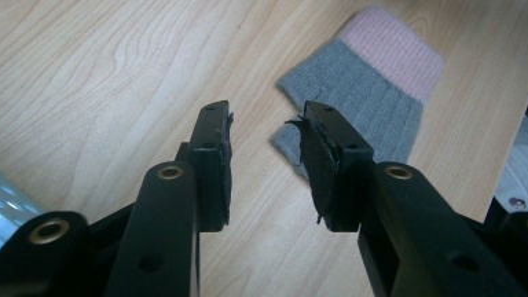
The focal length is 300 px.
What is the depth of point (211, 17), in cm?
22.7
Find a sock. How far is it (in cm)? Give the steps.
Pixel: (373, 73)
Edge pixels: (322, 47), (421, 113)
Span in the image = sqrt((421 - 322)**2 + (113 - 47)**2) = 119 px
True span ~ 8.9 cm
Distance from the camera = focal length * true span / span in the image = 300 * 8.9 / 119 = 22.4 cm
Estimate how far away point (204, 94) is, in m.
0.207
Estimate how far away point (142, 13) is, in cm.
21.8
